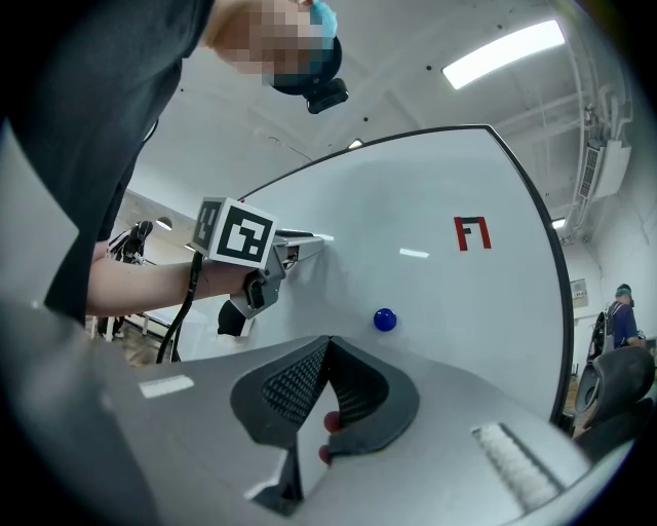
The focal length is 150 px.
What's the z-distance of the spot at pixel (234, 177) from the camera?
2320 mm
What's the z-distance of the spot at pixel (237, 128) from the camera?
1588 mm
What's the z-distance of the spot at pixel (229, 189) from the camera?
2565 mm
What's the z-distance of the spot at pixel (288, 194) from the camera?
467 mm
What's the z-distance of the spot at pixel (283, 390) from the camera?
61 mm
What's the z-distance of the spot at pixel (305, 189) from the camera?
428 mm
